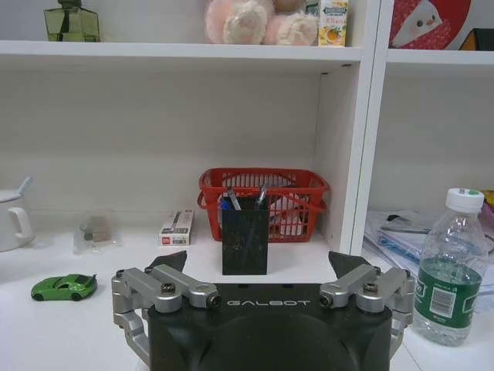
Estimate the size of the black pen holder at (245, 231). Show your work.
Real size ≈ 12.9 cm
Endpoints: (245, 197), (245, 274)
Size in the image = 274 - 197 = 77 px
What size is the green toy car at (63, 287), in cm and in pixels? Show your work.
Real size ≈ 8.3 cm
Endpoints: (32, 287), (96, 287)
Size in the image = 96 - 32 = 64 px
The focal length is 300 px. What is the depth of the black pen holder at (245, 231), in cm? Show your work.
Distance = focal length * real size / size in the image = 300 * 12.9 / 77 = 50.3 cm
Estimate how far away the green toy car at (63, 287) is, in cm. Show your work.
Distance = focal length * real size / size in the image = 300 * 8.3 / 64 = 38.9 cm
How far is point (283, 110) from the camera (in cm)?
68.9
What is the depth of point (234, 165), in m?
0.722
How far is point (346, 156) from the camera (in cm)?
49.6
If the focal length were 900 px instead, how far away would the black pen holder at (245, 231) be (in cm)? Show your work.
Distance = focal length * real size / size in the image = 900 * 12.9 / 77 = 150.8 cm
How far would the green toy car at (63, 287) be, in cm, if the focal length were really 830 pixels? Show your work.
Distance = focal length * real size / size in the image = 830 * 8.3 / 64 = 107.6 cm
